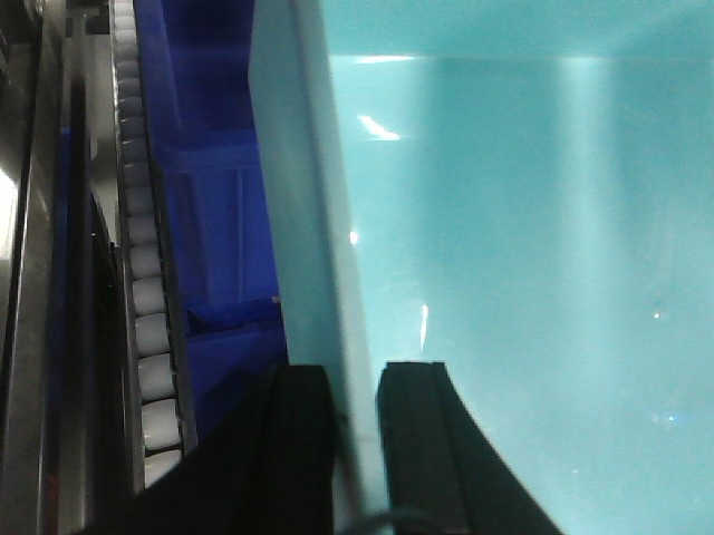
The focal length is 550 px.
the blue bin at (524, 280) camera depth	22.4 cm
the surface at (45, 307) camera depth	39.5 cm
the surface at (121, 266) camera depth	44.9 cm
